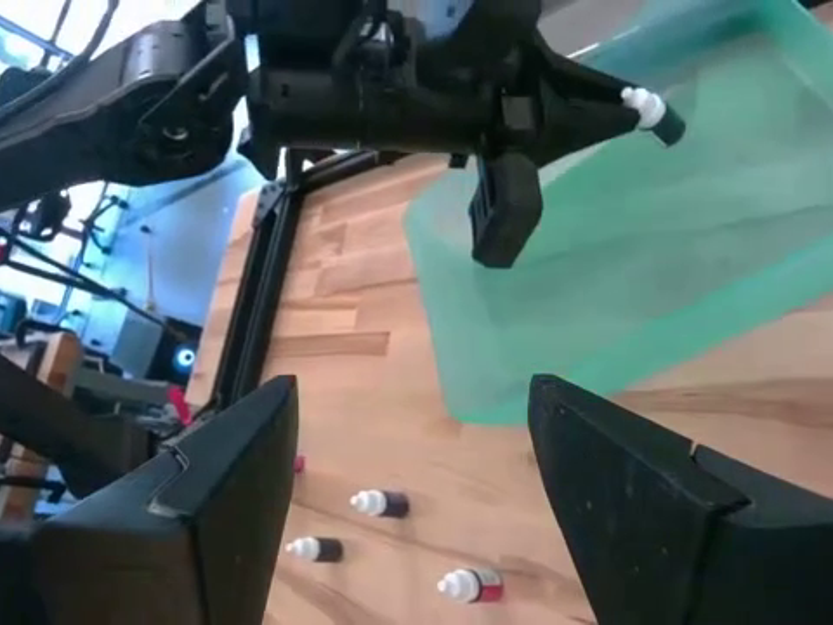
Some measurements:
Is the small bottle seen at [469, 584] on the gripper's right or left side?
right
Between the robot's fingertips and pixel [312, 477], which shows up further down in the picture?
pixel [312, 477]
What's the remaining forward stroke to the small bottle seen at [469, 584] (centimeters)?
approx. 16.3 centimetres
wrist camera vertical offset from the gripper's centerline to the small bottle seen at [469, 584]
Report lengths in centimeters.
21.6 centimetres down
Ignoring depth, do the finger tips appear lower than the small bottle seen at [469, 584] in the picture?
no
